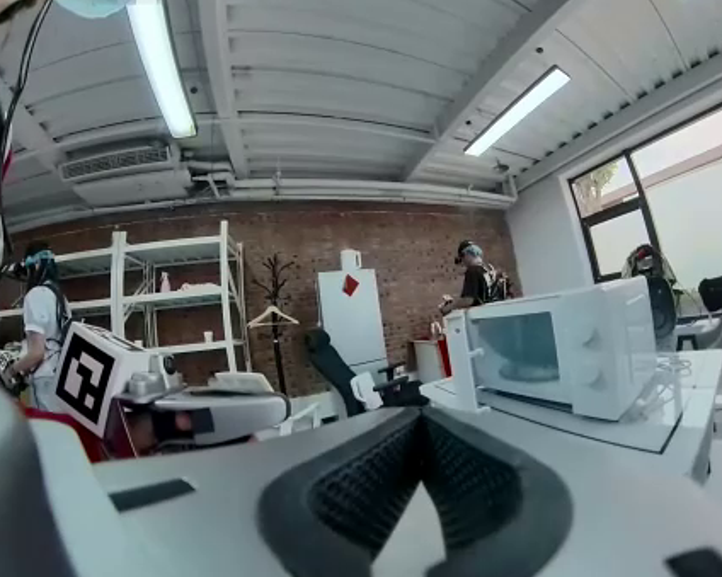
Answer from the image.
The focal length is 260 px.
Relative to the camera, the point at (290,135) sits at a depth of 2348 mm.
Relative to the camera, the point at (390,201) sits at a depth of 3192 mm.
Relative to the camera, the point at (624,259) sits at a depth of 2052 mm.
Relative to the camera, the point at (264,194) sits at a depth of 2666 mm.
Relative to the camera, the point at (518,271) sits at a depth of 3466 mm.
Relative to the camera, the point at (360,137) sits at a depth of 2450 mm.
